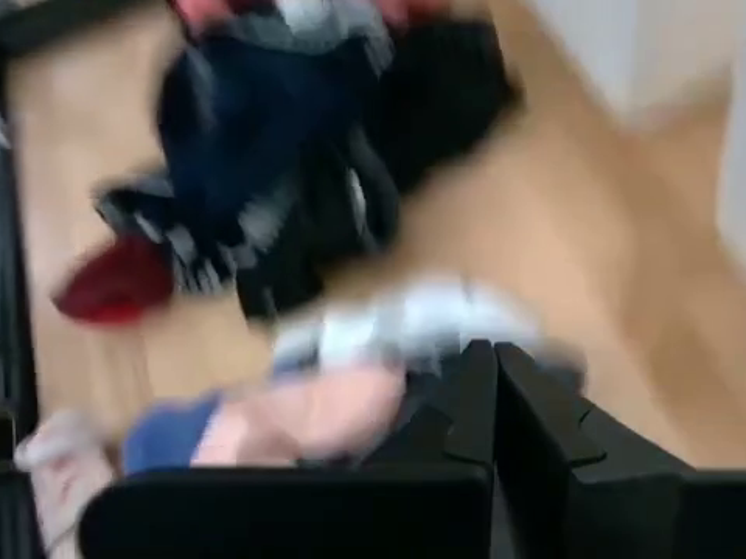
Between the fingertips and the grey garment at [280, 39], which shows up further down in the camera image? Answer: In the camera image, the fingertips appear further down.
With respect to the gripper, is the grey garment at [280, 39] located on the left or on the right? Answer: Hmm, left.
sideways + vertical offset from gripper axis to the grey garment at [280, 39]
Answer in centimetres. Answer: Go 12.9 centimetres to the left and 9.0 centimetres up.
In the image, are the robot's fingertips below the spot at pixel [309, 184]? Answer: Yes.
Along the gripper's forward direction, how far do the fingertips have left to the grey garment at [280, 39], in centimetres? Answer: About 30.1 centimetres.
